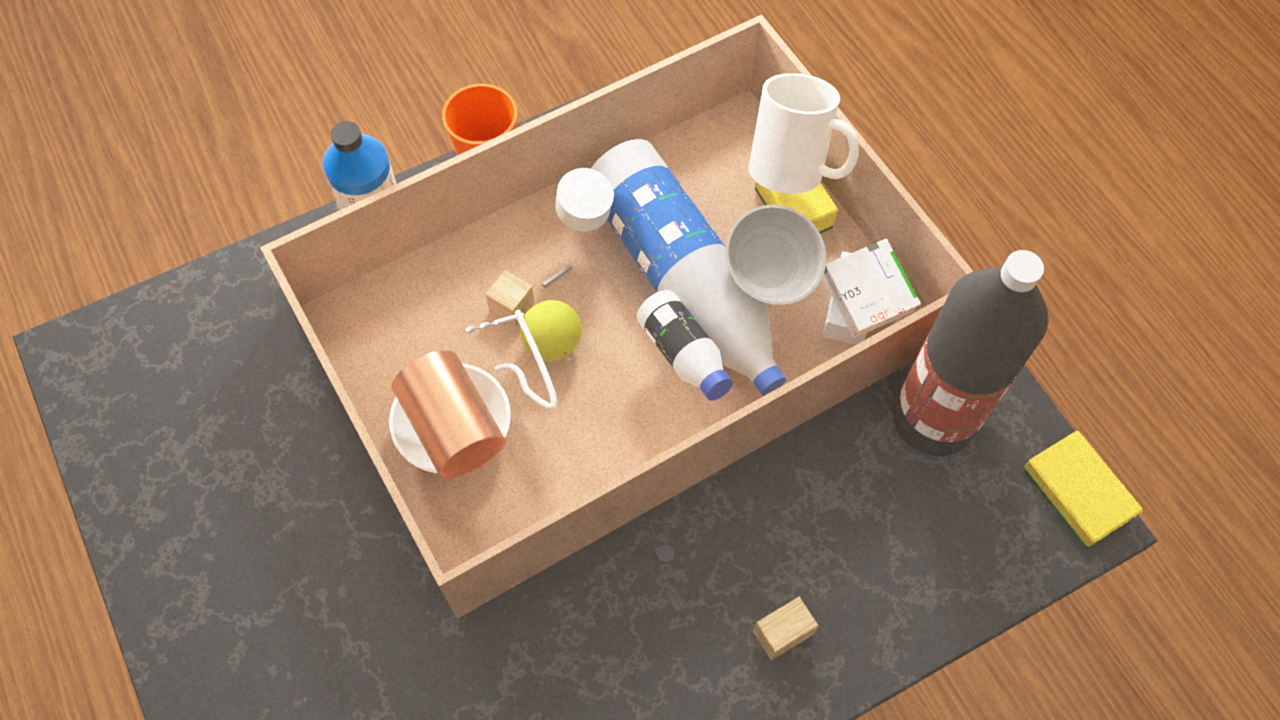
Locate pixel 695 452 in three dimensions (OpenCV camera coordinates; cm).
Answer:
(5.2, 8.7, 110.7)

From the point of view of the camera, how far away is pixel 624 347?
49.51 inches

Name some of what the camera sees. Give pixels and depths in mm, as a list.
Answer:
- bottle (972,355): 1012 mm
- bowl (775,254): 1217 mm

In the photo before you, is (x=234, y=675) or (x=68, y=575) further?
(x=68, y=575)

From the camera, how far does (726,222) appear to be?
1.328 meters

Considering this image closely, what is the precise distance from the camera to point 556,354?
3.979ft

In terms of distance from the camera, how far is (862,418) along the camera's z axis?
4.026ft

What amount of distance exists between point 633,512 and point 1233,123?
183.8 centimetres

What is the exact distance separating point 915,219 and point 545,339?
0.400 metres

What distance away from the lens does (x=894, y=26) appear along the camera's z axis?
248.8cm

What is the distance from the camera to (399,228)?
1.258 meters

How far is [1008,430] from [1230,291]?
4.090 ft

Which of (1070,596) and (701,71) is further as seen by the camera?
(1070,596)

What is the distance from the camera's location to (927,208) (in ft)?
7.505

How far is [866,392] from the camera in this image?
1240mm

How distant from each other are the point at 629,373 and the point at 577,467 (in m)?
0.119

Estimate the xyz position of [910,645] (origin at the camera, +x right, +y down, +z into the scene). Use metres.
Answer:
(0.260, 0.274, 1.124)

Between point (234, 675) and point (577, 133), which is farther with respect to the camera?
point (577, 133)
